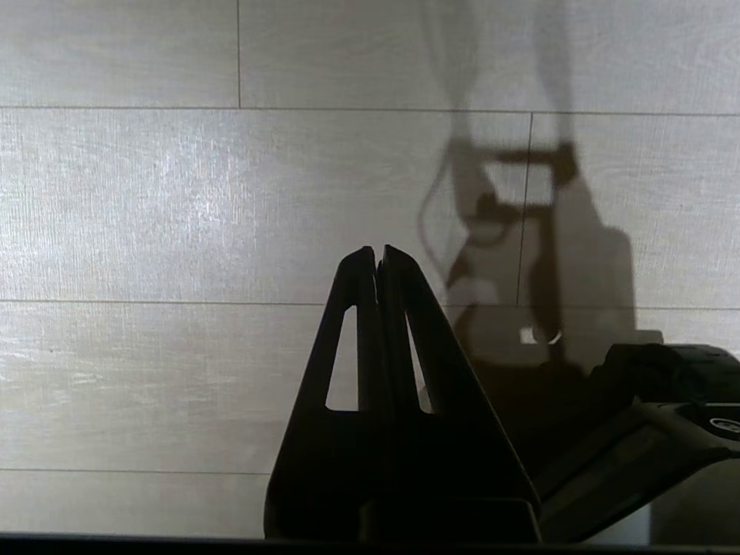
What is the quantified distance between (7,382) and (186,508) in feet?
0.80

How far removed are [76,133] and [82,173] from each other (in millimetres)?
39

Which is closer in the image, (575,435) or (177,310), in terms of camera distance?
(177,310)

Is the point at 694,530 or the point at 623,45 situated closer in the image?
the point at 694,530

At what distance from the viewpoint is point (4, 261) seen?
19.69 inches

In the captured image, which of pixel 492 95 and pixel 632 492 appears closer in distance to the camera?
pixel 632 492

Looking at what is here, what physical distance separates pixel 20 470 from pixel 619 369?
26.74 inches

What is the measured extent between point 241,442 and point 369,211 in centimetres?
29.0

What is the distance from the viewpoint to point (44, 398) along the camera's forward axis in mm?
529

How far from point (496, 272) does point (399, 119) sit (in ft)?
0.61

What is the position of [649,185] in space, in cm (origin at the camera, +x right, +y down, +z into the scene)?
(28.0, -9.3, 52.7)

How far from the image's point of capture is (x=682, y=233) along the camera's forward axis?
1.766 feet

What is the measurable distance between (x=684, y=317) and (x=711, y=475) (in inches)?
11.30

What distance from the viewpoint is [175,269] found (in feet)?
1.68

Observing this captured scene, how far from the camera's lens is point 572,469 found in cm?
37.3

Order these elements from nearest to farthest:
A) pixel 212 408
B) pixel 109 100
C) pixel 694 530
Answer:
pixel 694 530 < pixel 109 100 < pixel 212 408

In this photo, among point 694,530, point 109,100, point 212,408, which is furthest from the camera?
point 212,408

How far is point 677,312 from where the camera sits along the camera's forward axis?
21.79 inches

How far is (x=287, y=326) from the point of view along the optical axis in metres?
0.53

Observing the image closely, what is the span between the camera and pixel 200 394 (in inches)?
21.12

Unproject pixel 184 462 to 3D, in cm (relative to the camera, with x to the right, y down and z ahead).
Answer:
(-20.9, 20.8, 55.1)

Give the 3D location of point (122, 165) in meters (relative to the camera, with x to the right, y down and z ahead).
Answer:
(-0.250, -0.113, 0.491)

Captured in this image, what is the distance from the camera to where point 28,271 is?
19.82 inches
